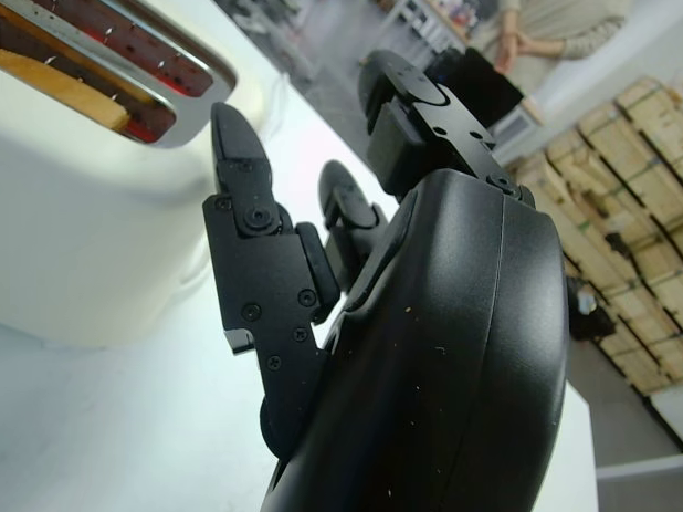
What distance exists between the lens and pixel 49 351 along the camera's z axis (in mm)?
198

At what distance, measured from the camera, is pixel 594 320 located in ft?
12.629

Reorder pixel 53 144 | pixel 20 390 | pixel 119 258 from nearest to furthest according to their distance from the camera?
pixel 53 144 → pixel 119 258 → pixel 20 390

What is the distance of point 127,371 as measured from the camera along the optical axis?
0.723 ft

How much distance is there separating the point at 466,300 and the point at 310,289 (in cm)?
3.3

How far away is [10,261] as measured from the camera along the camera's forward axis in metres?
0.138

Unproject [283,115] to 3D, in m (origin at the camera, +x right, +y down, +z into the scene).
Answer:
(-0.088, -0.213, 0.499)

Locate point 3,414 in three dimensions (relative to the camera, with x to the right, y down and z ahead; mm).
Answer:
(-183, 86, 171)

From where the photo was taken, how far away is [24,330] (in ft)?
0.609

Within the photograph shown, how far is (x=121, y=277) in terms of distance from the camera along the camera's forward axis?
0.153 meters

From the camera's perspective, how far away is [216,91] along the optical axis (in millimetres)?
158

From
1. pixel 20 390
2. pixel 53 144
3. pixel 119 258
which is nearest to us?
pixel 53 144

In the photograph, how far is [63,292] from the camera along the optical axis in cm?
15.6

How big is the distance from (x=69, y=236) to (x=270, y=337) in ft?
0.360

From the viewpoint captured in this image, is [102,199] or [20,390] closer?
[102,199]

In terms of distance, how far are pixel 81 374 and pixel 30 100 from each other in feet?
0.575

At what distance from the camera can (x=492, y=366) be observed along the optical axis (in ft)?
0.183

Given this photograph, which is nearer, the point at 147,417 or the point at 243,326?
the point at 243,326

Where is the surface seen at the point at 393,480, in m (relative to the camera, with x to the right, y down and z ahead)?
(0.008, 0.032, 0.049)

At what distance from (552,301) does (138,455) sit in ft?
0.799

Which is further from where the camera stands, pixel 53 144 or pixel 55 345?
pixel 55 345

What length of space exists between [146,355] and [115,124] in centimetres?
16.7
